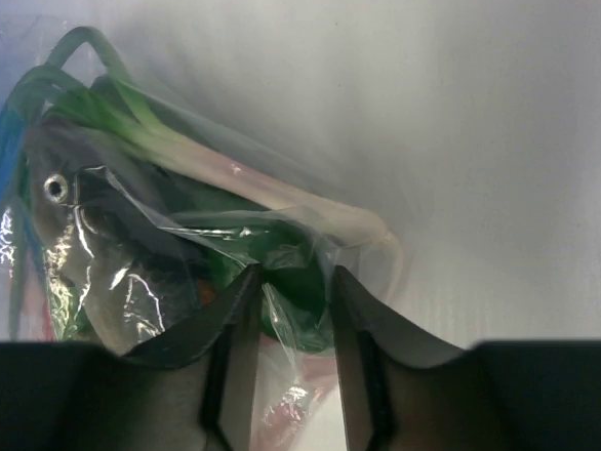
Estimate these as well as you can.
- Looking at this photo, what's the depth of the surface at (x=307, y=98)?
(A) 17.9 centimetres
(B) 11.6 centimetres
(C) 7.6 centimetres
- A
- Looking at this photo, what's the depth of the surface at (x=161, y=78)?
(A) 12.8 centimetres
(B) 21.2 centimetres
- B
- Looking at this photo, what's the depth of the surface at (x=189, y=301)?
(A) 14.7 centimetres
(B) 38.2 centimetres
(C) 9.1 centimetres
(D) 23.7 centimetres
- A
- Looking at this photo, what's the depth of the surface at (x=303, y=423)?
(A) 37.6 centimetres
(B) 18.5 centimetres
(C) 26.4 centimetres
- B
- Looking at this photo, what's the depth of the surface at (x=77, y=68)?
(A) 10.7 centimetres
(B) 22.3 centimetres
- B
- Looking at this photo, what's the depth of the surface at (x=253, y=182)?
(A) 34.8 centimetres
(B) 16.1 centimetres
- B
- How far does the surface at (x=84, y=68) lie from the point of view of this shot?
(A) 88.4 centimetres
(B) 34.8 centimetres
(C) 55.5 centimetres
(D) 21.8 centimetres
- D
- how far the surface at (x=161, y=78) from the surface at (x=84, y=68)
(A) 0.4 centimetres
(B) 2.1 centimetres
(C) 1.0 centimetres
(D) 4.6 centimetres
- D
